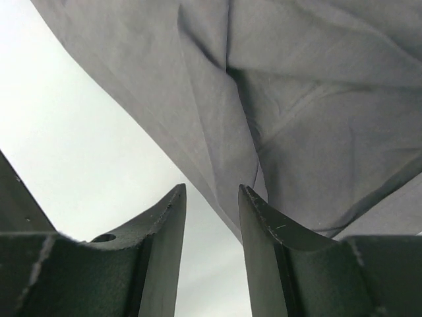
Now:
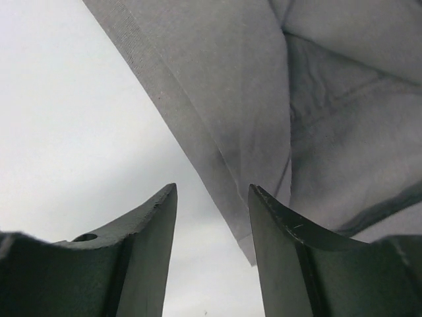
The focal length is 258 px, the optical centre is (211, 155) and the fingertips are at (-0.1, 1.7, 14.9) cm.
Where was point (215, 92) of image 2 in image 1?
[188, 128]
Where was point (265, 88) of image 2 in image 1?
[220, 118]
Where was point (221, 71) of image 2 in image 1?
[187, 112]
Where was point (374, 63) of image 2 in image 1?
[306, 74]
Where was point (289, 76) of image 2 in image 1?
[242, 102]
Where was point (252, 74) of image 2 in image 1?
[206, 110]
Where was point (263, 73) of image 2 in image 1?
[214, 107]
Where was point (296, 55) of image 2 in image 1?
[252, 84]
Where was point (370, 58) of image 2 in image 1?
[301, 72]
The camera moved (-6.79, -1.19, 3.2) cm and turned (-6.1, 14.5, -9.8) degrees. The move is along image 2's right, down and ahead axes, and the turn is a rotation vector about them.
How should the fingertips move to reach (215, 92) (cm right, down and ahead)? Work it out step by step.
Match in image 1: (188, 128)
Lens distortion: small
Corrected for the turn = (188, 128) rotated by (6.1, -14.5, 9.8) degrees = (126, 88)
Disparity in x = 126 − 215 = -89 px
Pixels from centre = 126 − 211 = -85 px
Depth = (focal length × move right − pixels from centre × move ahead) / disparity = (258 × (-6.79) − (-85) × 3.2) / (-89) = (-1751.82 − (-272)) / (-89) = -1479.82 / (-89) = 16.6 cm
Right of the camera = (x − centre x) × depth / focal length = (215 − 211) × 16.6 / 258 = 0.3 cm
Down from the camera = (y − centre y) × depth / focal length = (92 − 155) × 16.6 / 258 = -4.1 cm
Offset = (right, down, depth) − fingertips = (0.3, -4.1, 16.6) − (-0.1, 1.7, 14.9) = (0.4, -5.8, 1.7) cm
Would closing now pinch that exact spot? no
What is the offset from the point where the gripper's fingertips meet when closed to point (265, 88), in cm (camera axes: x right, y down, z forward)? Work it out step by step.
Match in image 1: (220, 118)
Lens distortion: small
Corrected for the turn = (220, 118) rotated by (6.1, -14.5, 9.8) degrees = (163, 85)
Disparity in x = 163 − 265 = -102 px
Pixels from centre = 163 − 211 = -48 px
Depth = (focal length × move right − pixels from centre × move ahead) / disparity = (258 × (-6.79) − (-48) × 3.2) / (-102) = (-1751.82 − (-153.6)) / (-102) = -1598.22 / (-102) = 15.7 cm
Right of the camera = (x − centre x) × depth / focal length = (265 − 211) × 15.7 / 258 = 3.3 cm
Down from the camera = (y − centre y) × depth / focal length = (88 − 155) × 15.7 / 258 = -4.1 cm
Offset = (right, down, depth) − fingertips = (3.3, -4.1, 15.7) − (-0.1, 1.7, 14.9) = (3.4, -5.8, 0.8) cm
Would closing now pinch that exact spot? no
